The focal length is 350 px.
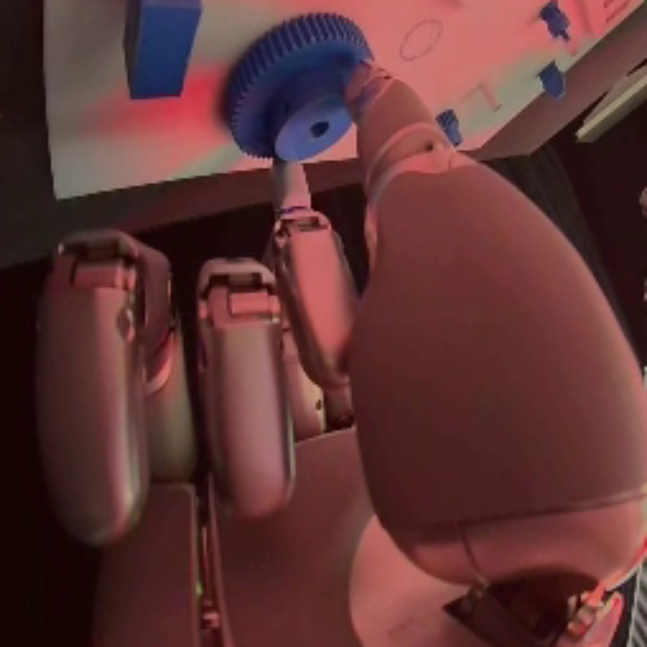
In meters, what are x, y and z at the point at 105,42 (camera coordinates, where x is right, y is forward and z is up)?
(-0.063, 0.071, 0.056)

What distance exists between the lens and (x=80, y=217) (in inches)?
5.24

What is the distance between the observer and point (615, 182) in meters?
1.615

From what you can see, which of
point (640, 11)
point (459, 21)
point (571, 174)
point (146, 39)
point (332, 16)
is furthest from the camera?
point (571, 174)

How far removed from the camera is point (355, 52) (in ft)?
0.342

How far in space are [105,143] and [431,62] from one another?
15.7 centimetres

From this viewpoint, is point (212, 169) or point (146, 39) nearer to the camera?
point (146, 39)

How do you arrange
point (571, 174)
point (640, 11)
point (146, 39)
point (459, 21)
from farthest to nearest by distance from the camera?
point (571, 174) → point (640, 11) → point (459, 21) → point (146, 39)

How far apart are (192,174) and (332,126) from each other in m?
0.070

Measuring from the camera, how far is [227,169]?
158 millimetres

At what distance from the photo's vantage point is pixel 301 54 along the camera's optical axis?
9.7 cm

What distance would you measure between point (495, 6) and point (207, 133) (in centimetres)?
14.7

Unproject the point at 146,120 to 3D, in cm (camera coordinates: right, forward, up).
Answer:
(-6.6, 10.7, 5.4)

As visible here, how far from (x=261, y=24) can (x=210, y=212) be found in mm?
128

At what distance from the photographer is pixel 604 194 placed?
169.5 cm

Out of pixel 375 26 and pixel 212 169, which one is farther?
pixel 212 169

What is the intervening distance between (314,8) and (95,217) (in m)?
0.121

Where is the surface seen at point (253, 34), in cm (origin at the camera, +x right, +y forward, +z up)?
(-2.6, 9.4, 7.3)

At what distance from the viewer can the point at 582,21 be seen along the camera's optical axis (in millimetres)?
165

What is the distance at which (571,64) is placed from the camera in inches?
9.51

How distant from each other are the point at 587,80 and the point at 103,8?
0.518m

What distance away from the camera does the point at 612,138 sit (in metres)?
1.519
